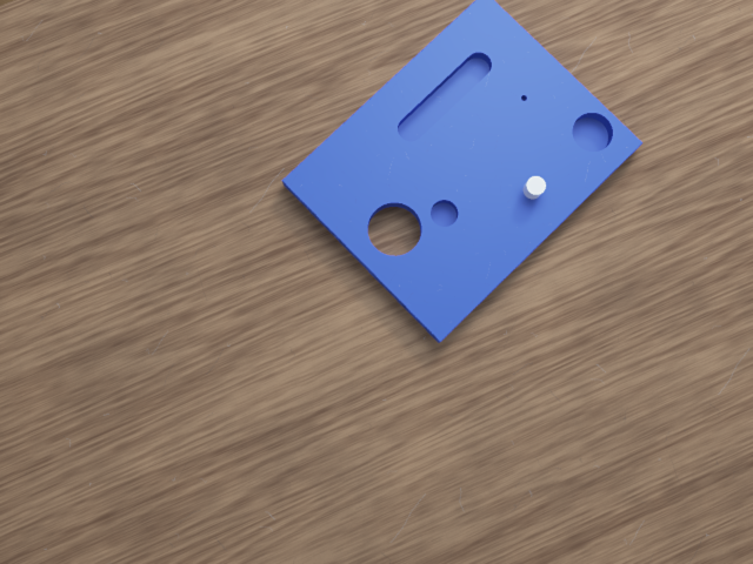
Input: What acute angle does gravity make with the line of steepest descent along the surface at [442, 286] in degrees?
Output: 90
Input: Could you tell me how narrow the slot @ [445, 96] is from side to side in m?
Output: 0.019
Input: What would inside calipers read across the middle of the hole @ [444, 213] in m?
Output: 0.019
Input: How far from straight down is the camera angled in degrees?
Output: 7
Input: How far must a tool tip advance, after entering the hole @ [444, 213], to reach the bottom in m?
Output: 0.009
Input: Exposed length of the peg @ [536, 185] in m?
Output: 0.013
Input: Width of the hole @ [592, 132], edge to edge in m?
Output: 0.029
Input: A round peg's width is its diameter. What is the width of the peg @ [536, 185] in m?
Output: 0.013
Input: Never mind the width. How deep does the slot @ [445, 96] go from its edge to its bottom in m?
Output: 0.010
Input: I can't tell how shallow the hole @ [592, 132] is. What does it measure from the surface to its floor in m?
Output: 0.011
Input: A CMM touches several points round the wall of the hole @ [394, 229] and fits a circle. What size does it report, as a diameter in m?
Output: 0.038
